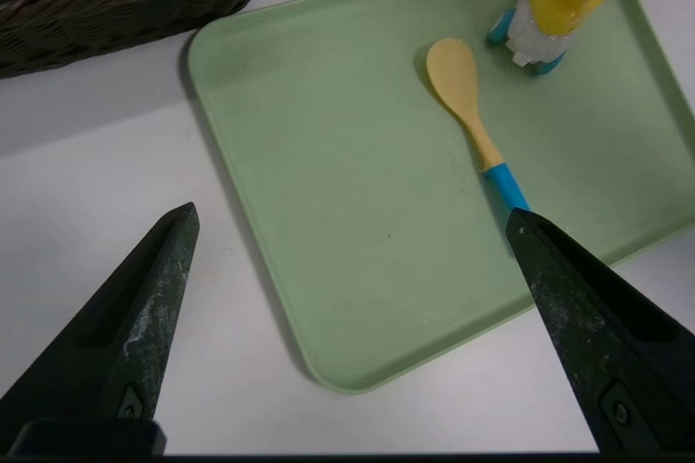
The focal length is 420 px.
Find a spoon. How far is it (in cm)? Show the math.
Pixel: (451, 62)
Opposite edges: (441, 40), (494, 183)
Apparent size = sqrt((494 - 441)^2 + (183 - 40)^2) = 153 px
Real size: about 11.6 cm
Distance from the camera = focal length * real size / apparent size = 420 * 11.6 / 153 = 31.8 cm
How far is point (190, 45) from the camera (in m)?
0.291
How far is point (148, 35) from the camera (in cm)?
27.3
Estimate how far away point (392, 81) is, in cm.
31.3
